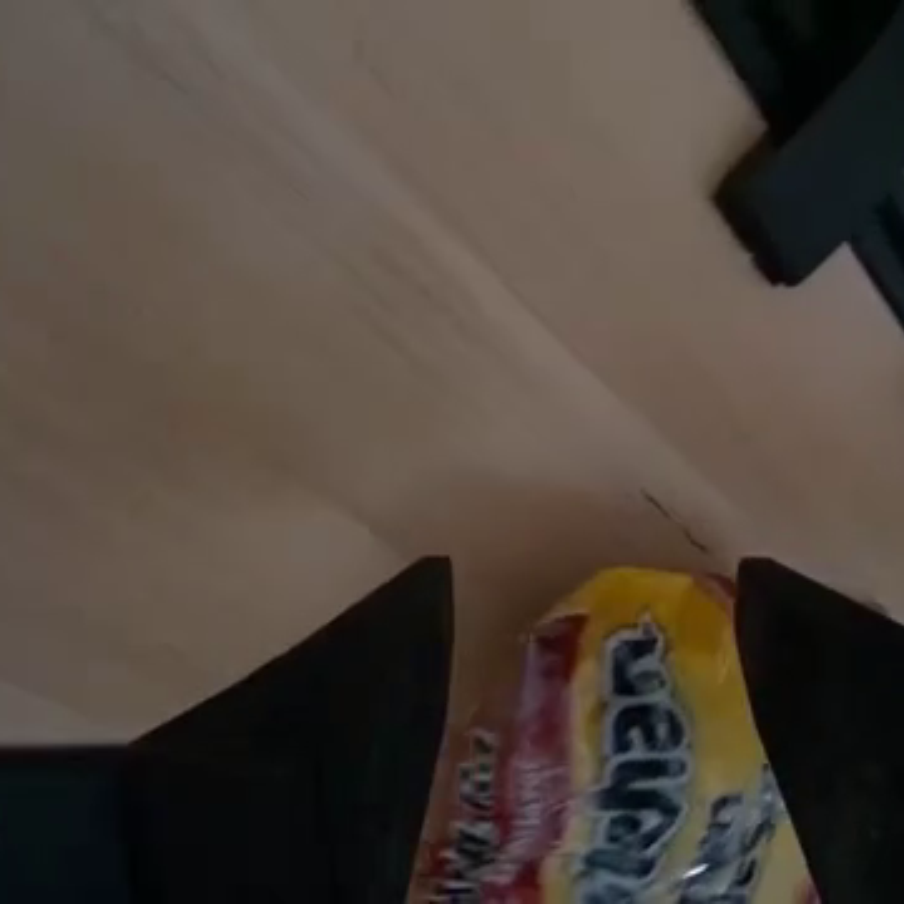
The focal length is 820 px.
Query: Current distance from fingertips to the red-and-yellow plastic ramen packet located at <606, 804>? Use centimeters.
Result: around 3.2 cm
